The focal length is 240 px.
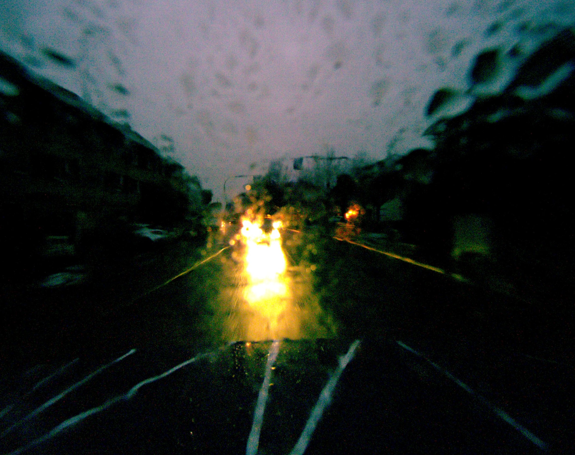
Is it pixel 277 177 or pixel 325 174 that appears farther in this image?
pixel 277 177

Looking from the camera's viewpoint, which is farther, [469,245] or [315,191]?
[315,191]

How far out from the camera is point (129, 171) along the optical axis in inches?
704

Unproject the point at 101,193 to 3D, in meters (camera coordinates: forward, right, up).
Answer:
(14.79, -11.88, 2.14)

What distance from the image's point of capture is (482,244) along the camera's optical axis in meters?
6.63

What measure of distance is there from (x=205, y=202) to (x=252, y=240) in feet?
121

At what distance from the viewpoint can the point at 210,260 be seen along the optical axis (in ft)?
33.5

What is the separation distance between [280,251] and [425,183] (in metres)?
7.20

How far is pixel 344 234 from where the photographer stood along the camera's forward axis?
16.5 metres

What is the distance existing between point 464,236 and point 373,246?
565 cm

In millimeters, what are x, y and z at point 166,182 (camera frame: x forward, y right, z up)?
(24565, -12696, 4675)

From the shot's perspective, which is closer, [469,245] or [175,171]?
[469,245]

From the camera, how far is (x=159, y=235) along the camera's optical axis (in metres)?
12.0

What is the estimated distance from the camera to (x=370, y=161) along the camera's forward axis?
32.2 meters

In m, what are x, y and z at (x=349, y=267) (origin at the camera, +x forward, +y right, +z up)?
(8.27, 2.09, -1.35)

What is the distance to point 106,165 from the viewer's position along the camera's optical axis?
49.8 feet

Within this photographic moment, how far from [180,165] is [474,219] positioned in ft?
92.4

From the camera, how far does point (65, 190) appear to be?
12004 mm

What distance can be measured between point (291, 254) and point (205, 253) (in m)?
4.38

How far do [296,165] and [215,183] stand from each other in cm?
931

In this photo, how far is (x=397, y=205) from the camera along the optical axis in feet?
128

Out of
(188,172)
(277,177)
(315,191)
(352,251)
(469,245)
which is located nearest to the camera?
(469,245)

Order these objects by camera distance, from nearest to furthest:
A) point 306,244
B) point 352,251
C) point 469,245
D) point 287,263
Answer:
point 469,245, point 287,263, point 352,251, point 306,244
